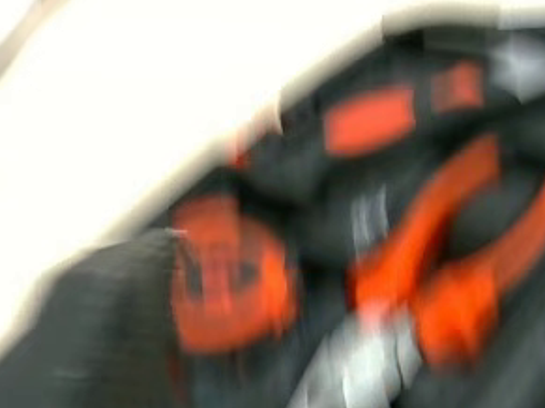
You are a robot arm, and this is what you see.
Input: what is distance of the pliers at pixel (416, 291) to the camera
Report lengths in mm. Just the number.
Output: 213
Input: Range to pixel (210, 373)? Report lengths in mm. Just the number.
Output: 202
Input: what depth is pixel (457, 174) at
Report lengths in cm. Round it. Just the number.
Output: 25
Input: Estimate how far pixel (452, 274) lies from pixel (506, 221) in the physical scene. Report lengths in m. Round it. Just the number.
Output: 0.03
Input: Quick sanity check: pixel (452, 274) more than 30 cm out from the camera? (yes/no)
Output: No.
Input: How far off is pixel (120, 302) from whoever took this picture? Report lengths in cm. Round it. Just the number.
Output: 7
